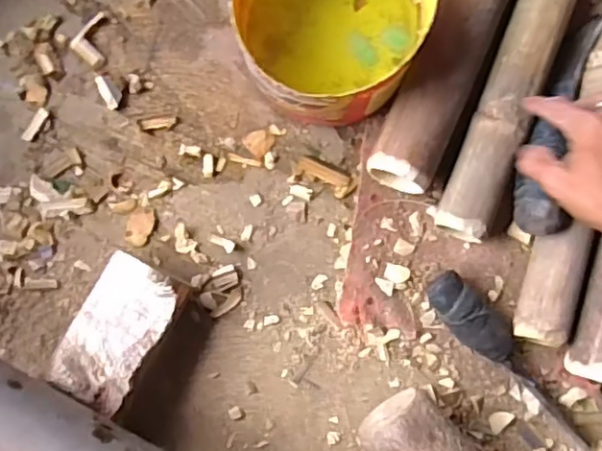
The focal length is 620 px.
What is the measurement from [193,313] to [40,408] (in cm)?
14.4

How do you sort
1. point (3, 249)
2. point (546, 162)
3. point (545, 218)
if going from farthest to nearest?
point (3, 249) → point (545, 218) → point (546, 162)

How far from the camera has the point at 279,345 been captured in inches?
21.13

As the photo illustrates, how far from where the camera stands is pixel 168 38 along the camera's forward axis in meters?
0.554

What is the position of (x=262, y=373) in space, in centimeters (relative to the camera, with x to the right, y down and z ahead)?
(-3.2, 12.8, 53.3)

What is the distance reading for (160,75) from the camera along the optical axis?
21.69 inches

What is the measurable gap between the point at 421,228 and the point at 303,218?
0.104 m

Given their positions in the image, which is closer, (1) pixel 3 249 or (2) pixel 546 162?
(2) pixel 546 162

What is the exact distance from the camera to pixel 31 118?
0.541 m

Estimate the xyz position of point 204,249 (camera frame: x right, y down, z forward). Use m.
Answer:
(-0.082, 0.022, 0.541)

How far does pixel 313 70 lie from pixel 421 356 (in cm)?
26.5

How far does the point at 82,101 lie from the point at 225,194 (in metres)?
0.144

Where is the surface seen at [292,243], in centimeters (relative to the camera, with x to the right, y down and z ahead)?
(-0.7, 1.6, 54.6)

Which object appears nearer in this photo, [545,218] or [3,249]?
[545,218]

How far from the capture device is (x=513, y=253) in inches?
21.34

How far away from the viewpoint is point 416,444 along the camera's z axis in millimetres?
460

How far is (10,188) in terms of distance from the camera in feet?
1.746

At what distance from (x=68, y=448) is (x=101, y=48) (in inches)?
12.83

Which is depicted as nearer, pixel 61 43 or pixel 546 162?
pixel 546 162

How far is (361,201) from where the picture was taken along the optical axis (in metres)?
0.541

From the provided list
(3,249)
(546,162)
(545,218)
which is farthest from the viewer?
(3,249)

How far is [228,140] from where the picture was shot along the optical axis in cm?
55.1

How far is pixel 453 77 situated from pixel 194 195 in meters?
0.240
